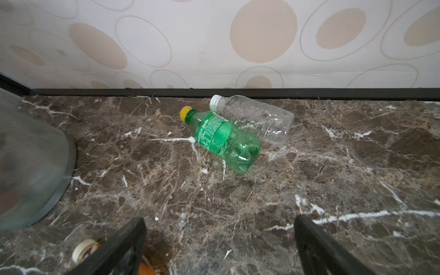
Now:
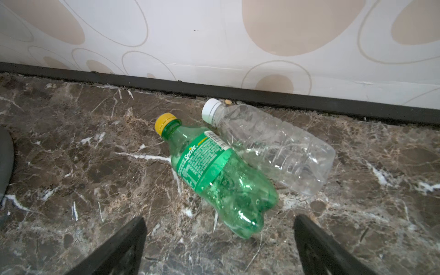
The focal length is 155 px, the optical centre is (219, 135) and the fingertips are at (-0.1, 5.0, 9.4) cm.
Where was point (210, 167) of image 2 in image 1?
[218, 130]
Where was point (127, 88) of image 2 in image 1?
[153, 96]
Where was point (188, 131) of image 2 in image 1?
[202, 114]
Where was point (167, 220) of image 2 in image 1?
[191, 178]
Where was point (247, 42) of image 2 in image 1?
[236, 56]
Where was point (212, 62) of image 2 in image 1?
[214, 72]
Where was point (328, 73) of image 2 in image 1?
[291, 71]
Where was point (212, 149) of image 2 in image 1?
[218, 121]
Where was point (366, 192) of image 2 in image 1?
[322, 143]
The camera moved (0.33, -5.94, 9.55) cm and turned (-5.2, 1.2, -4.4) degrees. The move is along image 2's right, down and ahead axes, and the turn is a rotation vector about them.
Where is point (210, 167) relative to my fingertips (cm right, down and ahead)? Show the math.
Match in image 1: (218, 130)
Lens distortion: small
Corrected for the turn = (218, 130) rotated by (5.2, -1.2, 4.4) degrees = (216, 116)
Parallax in y = 116 - 167 = -51 px
Pixels from centre = 116 - 135 = -19 px
Depth = (focal length * move down - pixels from centre * move ahead) / parallax = (155 * (-5.94) - (-19) * 9.55) / (-51) = (-920.7 - (-181.45)) / (-51) = -739.25 / (-51) = 14.5 cm
Right of the camera ≈ -0.8 cm
Down from the camera ≈ 2.8 cm
From the fingertips = (right, down, depth) - fingertips = (-0.8, 2.8, 14.5) - (-0.1, 5.0, 9.4) = (-0.7, -2.2, 5.1) cm
Would closing now pinch that exact spot? no
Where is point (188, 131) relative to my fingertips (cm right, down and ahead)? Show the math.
Match in image 1: (202, 114)
Lens distortion: small
Corrected for the turn = (202, 114) rotated by (5.2, -1.2, 4.4) degrees = (201, 98)
Parallax in y = 98 - 131 = -33 px
Pixels from centre = 98 - 135 = -37 px
Depth = (focal length * move down - pixels from centre * move ahead) / parallax = (155 * (-5.94) - (-37) * 9.55) / (-33) = (-920.7 - (-353.35)) / (-33) = -567.35 / (-33) = 17.2 cm
Right of the camera = (x - centre x) * depth / focal length = (188 - 219) * 17.2 / 155 = -3.4 cm
Down from the camera = (y - centre y) * depth / focal length = (131 - 135) * 17.2 / 155 = -0.4 cm
From the fingertips = (right, down, depth) - fingertips = (-3.4, -0.4, 17.2) - (-0.1, 5.0, 9.4) = (-3.3, -5.4, 7.8) cm
Would closing now pinch that exact spot? no
